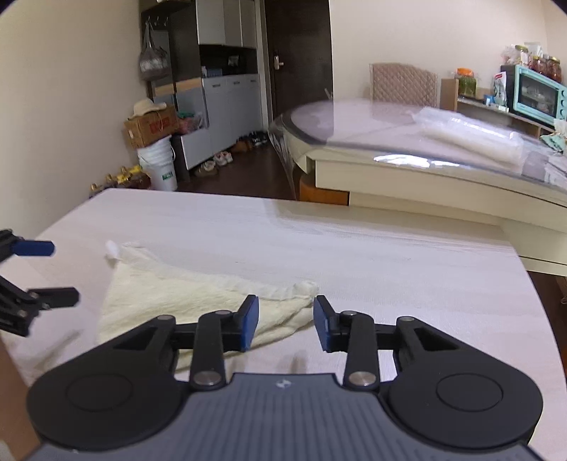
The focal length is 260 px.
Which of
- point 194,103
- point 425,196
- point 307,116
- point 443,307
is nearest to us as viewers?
point 443,307

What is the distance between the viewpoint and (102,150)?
62.23 inches

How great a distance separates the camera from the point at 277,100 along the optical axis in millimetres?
3242

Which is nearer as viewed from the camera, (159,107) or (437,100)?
(437,100)

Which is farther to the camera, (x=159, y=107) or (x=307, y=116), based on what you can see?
(x=159, y=107)

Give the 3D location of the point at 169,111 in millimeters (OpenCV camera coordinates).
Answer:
(-973, -1033, 1849)

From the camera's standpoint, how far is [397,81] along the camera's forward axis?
4.233ft

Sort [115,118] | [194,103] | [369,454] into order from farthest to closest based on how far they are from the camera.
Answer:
[194,103]
[115,118]
[369,454]

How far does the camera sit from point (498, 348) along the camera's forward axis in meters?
0.152

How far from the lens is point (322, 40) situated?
255.7cm

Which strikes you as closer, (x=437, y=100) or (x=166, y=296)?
(x=166, y=296)

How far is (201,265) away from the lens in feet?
0.901

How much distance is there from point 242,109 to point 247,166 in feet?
2.945

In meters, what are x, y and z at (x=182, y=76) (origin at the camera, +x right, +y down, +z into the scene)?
(-1.000, -1.535, 2.038)

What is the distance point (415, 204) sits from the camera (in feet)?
1.089

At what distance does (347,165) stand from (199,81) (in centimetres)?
236.4

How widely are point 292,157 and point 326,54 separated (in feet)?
10.289

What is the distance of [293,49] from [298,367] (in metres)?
3.602

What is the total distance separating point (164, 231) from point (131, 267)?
0.086 meters

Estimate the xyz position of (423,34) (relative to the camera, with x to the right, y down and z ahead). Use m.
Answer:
(0.872, -1.288, 1.123)

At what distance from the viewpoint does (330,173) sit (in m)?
0.337

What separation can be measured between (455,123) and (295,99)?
10.702 feet

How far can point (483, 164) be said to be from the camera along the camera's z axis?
26.7 cm
